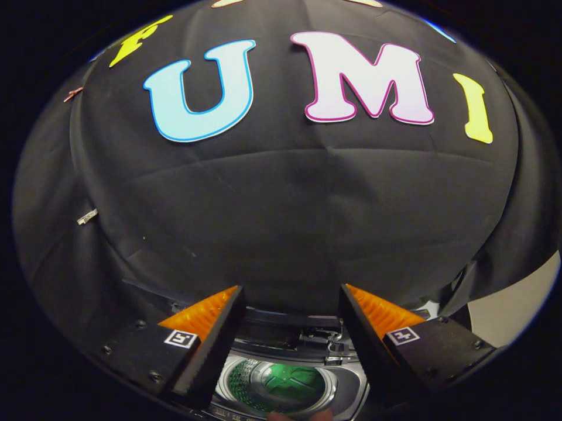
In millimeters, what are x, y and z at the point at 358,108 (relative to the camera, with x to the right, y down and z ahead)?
(173, -274, 357)

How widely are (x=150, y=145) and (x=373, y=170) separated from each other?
61.1cm

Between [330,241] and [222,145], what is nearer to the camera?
[222,145]

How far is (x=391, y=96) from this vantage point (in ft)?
1.062

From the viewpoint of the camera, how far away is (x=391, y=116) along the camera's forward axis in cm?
35.4

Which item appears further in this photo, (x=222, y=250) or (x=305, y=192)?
(x=222, y=250)

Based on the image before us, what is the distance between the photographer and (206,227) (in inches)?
21.93

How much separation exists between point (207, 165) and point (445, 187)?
27.38 inches

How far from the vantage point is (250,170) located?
459mm

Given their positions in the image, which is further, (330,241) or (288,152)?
(330,241)

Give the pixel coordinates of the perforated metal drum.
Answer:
(279,386)

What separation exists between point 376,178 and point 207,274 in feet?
2.307

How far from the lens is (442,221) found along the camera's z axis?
0.482 m

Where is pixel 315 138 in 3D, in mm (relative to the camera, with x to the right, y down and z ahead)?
(77, -191, 406)

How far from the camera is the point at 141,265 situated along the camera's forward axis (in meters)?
0.714

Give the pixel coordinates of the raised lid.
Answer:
(294, 333)

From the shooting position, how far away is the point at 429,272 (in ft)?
1.991

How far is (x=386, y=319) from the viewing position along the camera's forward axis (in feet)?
0.273

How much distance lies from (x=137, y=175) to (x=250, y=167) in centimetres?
38.4
